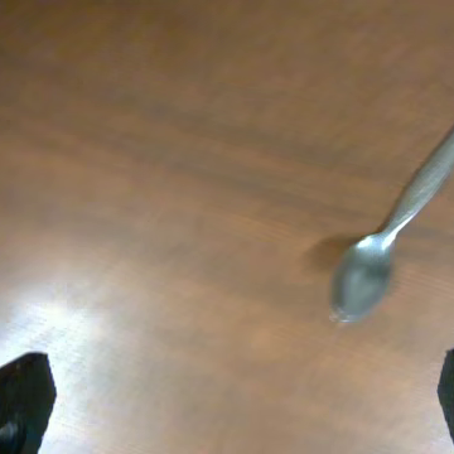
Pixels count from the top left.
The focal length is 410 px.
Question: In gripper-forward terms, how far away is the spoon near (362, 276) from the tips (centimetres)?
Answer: 11.0 centimetres.

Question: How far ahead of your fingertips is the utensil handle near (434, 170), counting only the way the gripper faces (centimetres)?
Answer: 12.1 centimetres.

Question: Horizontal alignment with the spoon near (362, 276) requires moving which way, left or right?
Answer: Right.

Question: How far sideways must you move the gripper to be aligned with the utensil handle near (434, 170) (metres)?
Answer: Right by 0.091 metres.

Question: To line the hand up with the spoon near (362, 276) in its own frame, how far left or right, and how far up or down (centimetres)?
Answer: Right by 5.9 centimetres, down by 4.5 centimetres.

